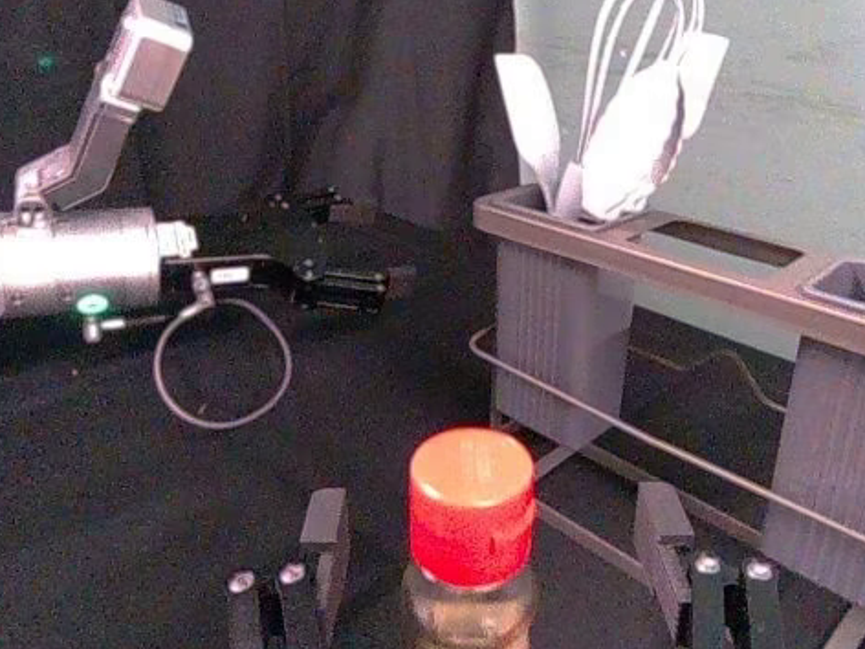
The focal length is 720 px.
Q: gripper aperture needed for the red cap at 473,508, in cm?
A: 2.9 centimeters.
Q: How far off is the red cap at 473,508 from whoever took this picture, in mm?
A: 159 millimeters.
